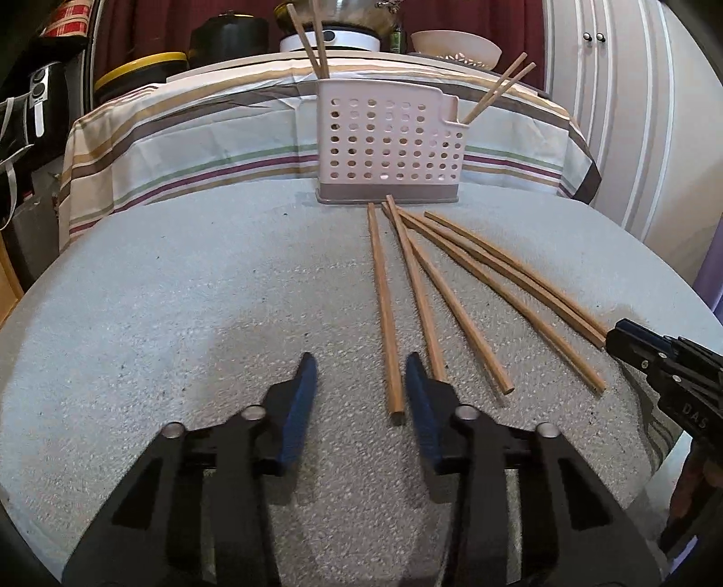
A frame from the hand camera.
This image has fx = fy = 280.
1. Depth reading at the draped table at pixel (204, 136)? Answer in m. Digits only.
0.396
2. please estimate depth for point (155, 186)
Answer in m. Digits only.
0.420
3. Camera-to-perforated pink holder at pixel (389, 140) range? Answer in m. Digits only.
0.277
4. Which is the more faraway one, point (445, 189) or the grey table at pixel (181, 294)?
point (445, 189)
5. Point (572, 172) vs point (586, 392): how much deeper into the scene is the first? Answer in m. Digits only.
0.388
